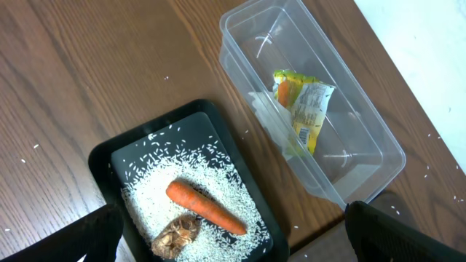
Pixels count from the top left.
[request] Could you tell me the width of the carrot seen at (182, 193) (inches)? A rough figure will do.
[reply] I'd estimate 1 in.
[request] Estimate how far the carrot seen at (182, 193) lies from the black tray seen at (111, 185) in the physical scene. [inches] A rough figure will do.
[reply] Estimated: 4 in.
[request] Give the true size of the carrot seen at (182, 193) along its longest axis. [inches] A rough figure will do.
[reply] 5 in, roughly.
